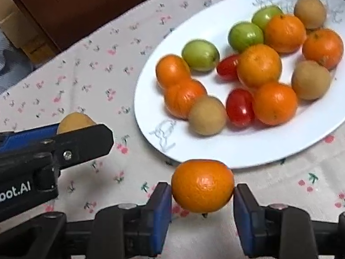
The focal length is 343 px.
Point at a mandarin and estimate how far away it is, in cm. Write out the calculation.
Pixel: (201, 186)
Edge pixels: (202, 159), (202, 214)
Size in the image = 214 - 159 = 55 px
Physical size ≈ 2.4 cm
Depth = focal length * physical size / size in the image = 343 * 2.4 / 55 = 15.0 cm
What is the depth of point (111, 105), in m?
0.331
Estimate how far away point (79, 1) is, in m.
0.464
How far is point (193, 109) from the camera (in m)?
0.238
